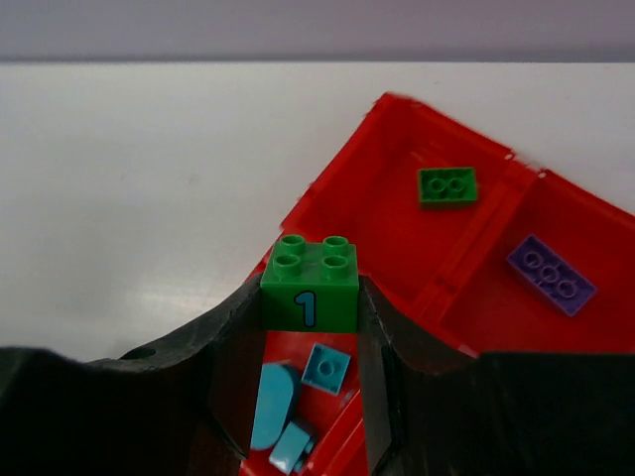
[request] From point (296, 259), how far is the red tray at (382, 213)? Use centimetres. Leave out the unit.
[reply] 23
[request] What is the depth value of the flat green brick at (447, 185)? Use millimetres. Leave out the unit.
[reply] 340
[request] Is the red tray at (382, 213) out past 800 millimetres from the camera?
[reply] no
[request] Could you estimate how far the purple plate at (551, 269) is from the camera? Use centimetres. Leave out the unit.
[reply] 31
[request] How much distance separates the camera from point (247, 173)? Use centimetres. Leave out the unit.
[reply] 39
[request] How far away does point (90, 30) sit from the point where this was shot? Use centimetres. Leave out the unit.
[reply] 44
